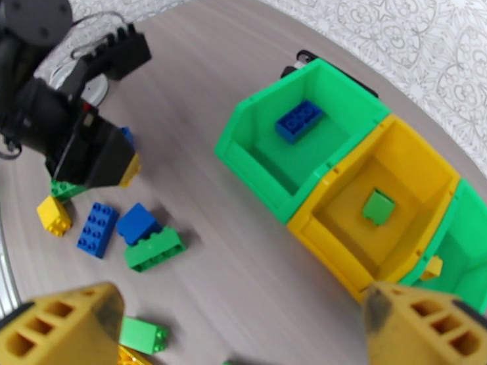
1. Cutting the photo along a vertical line between the green brick @ (63, 191) and the green lego @ (163, 244), which half, right or left, would the green brick @ (63, 191) end up in?
left
2. To centre the yellow bin @ (393, 162) in a zoomed-in view, which direction should the image itself be dragged, right or left?
left
3. If a person looks straight into the lens, is the green brick @ (63, 191) on their left side relative to the green lego @ (163, 244)?
no
